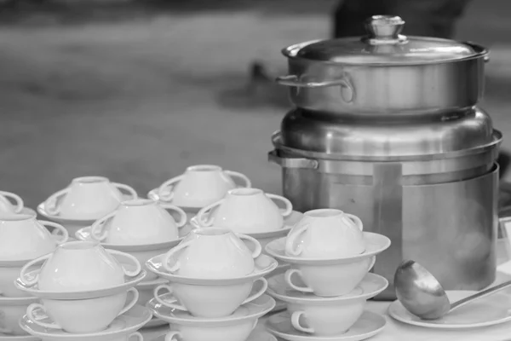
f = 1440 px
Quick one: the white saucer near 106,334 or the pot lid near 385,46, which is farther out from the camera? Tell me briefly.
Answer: The pot lid is deeper.
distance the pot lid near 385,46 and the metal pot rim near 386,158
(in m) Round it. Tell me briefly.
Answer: I'd say 0.2 m.
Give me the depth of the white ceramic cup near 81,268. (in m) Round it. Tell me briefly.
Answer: 1.8 m from the camera.
